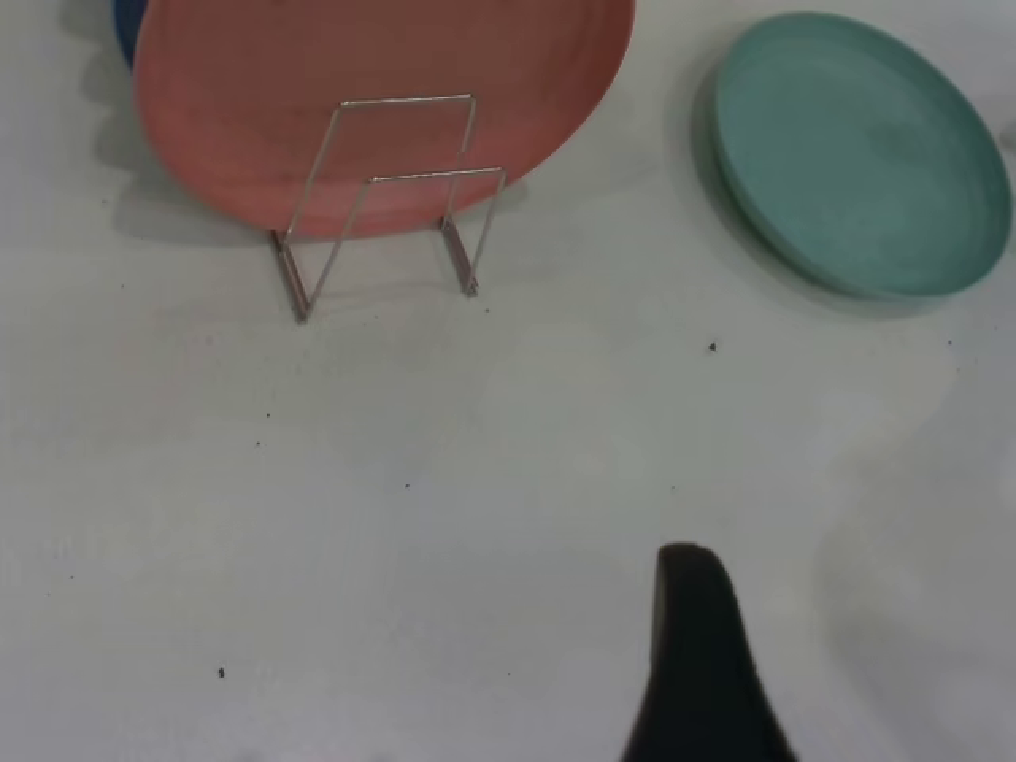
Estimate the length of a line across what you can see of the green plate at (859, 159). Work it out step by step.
Actual size ~ 19.5 cm
Edge pixels: (738, 41), (977, 280)
Size in pixels = sqrt((977 - 738)**2 + (280 - 41)**2) = 338 px
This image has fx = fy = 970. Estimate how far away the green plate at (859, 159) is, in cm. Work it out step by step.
Depth = focal length * actual size / size in pixels = 970 * 19.5 / 338 = 56.0 cm
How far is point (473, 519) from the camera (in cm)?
42.7
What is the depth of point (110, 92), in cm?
45.4
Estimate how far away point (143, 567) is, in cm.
37.8
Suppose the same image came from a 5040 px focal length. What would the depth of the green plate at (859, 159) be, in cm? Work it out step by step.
Depth = focal length * actual size / size in pixels = 5040 * 19.5 / 338 = 290.8 cm
